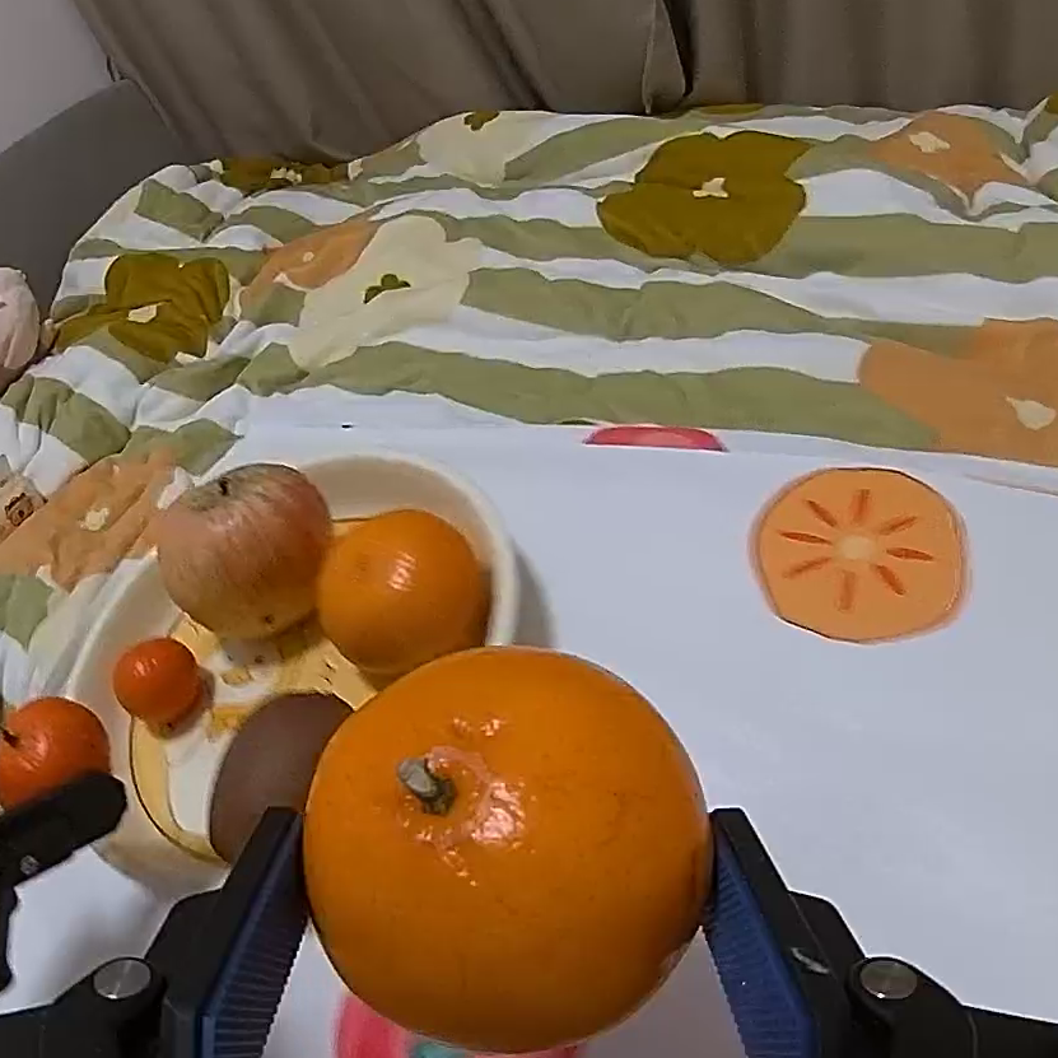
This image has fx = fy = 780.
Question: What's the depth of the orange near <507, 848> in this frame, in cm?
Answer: 8.9 centimeters

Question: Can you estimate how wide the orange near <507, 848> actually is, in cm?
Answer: 5.5 centimeters

